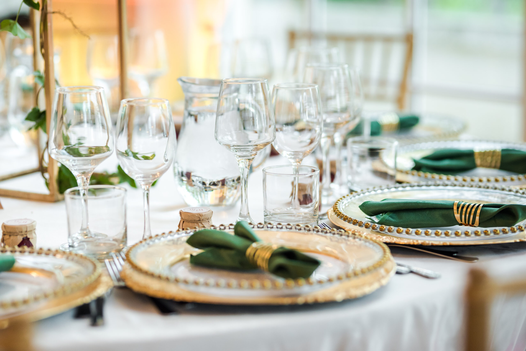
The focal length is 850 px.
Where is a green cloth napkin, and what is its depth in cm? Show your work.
Pixel: (237, 249)
Edges: (186, 241), (316, 267)
Size in the image = √((316 - 186)² + (267 - 241)²) = 133 px
Physical size ≈ 16.1 cm
Distance = focal length × physical size / size in the image = 850 × 16.1 / 133 = 102.9 cm
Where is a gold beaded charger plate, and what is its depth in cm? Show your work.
Pixel: (260, 286)
Edges: (121, 274), (394, 265)
Size in the image = √((394 - 121)² + (274 - 265)²) = 273 px
Physical size ≈ 32.3 cm
Distance = focal length × physical size / size in the image = 850 × 32.3 / 273 = 100.6 cm
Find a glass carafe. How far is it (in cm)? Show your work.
Pixel: (203, 150)
Edges: (194, 77), (210, 205)
Size in the image = √((210 - 194)² + (205 - 77)²) = 129 px
Physical size ≈ 20.4 cm
Distance = focal length × physical size / size in the image = 850 × 20.4 / 129 = 134.4 cm
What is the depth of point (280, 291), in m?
0.942
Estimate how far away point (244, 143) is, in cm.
119.7
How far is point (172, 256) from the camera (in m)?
1.065
